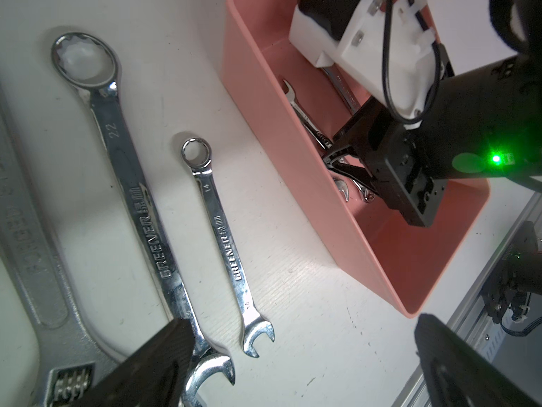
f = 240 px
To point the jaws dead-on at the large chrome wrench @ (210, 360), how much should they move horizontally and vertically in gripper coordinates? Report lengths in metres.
The sideways and vertical offset from the gripper's axis to the large chrome wrench @ (210, 360) is 0.074m to the left and 0.102m down.

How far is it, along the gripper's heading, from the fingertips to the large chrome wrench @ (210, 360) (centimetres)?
Approximately 4.6cm.

